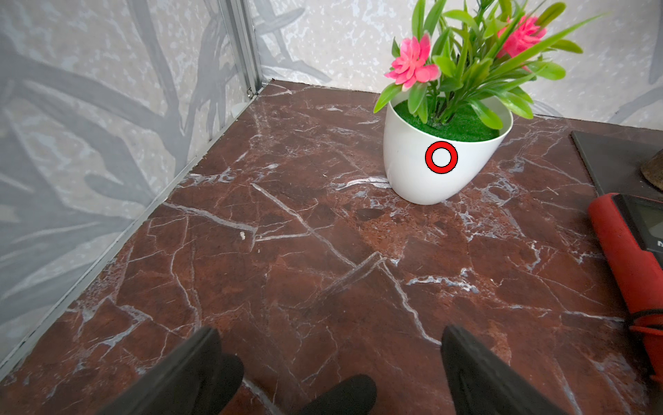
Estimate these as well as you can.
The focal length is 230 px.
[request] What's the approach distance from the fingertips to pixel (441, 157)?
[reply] about 4.2 in
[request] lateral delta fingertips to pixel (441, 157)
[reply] right by 3.3 in
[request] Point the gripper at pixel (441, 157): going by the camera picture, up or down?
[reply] up
